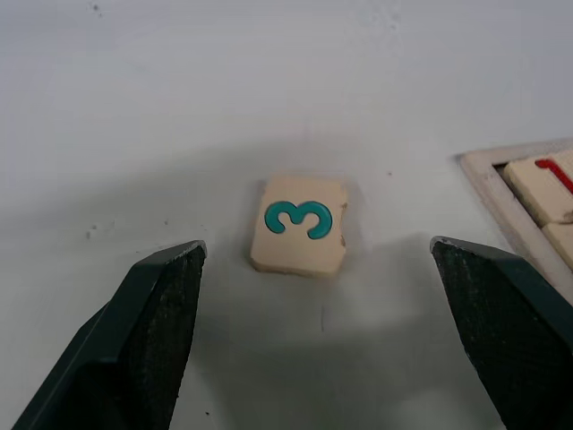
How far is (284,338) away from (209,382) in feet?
0.072

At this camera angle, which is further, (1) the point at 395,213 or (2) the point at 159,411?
(1) the point at 395,213

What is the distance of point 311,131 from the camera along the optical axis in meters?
0.141

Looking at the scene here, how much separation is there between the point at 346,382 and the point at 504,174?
0.096m

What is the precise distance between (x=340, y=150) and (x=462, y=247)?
0.063 metres

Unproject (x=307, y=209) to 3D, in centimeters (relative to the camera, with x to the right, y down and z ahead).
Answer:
(0.7, -0.2, 11.6)

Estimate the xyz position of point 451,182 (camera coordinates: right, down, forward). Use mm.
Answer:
(60, -12, 128)

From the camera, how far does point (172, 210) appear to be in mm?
118

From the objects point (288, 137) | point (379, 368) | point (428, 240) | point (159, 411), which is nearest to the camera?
point (159, 411)

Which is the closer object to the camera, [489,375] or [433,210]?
[489,375]

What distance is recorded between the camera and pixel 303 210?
0.381 feet

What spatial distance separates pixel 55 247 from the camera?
4.29 inches

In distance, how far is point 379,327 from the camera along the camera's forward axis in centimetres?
9.8

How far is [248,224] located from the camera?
0.379ft

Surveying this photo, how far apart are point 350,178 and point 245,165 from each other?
0.038 m

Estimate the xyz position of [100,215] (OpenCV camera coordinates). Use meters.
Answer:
(-0.062, 0.000, 0.116)

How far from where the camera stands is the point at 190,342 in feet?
0.290

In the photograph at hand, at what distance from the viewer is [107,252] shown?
0.109 m

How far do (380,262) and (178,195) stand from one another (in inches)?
2.77

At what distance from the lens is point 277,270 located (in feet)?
0.349

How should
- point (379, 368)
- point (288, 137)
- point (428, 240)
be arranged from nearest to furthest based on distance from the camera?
point (379, 368) → point (428, 240) → point (288, 137)
